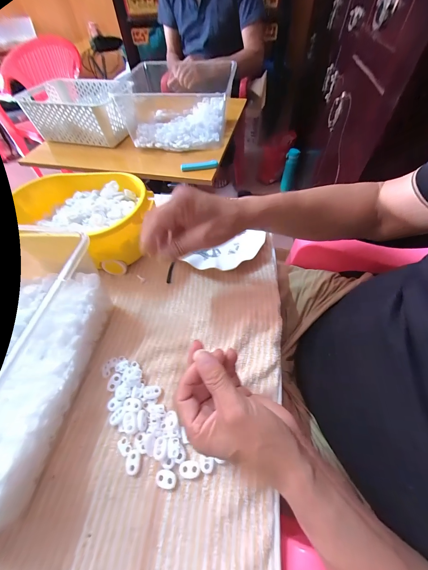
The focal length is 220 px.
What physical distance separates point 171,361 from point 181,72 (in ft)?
3.483

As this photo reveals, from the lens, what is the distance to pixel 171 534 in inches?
8.70

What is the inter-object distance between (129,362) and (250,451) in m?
0.196

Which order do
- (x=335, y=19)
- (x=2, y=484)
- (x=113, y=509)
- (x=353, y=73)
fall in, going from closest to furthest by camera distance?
(x=2, y=484)
(x=113, y=509)
(x=353, y=73)
(x=335, y=19)

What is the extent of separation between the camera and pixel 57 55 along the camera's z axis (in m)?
1.019

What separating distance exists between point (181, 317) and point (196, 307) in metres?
0.029

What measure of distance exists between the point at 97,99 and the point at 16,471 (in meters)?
1.012

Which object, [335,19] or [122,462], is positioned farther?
[335,19]

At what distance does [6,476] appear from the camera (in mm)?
197

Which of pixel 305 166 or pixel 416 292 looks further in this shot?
pixel 305 166

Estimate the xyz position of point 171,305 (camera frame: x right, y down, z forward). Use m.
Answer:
(-0.069, 0.034, 0.366)

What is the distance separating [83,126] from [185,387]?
78.8cm

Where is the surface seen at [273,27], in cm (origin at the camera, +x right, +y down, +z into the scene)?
(31.4, -136.8, 118.6)

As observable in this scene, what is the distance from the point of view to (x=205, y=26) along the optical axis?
0.944 m

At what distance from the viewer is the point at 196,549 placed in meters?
0.214

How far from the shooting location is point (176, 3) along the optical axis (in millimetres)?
882

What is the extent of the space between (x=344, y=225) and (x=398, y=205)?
0.209 ft

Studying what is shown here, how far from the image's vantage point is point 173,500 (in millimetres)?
234

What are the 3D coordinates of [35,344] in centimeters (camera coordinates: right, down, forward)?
(-22.7, 7.6, 28.5)

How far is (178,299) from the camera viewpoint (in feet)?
1.217

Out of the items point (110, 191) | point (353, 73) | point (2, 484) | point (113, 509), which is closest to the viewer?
point (2, 484)

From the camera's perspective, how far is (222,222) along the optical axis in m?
0.262

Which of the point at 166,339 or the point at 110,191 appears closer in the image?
the point at 166,339
